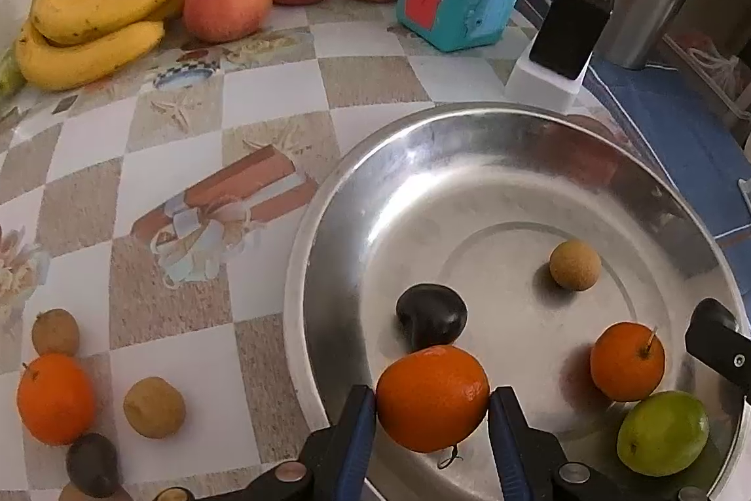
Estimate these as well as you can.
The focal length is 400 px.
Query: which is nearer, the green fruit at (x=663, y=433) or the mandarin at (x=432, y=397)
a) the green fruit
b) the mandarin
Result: b)
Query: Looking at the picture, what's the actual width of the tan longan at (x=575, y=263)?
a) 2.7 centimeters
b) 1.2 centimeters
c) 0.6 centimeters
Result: a)
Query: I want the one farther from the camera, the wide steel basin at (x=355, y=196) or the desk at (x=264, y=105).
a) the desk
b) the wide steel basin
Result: a)
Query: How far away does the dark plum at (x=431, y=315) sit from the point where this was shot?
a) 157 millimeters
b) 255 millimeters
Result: a)
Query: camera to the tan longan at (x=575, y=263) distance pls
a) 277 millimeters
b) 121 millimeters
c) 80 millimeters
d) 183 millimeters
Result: d)
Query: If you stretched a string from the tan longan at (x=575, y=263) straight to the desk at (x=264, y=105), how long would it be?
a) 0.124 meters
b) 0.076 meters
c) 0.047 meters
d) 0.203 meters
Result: d)
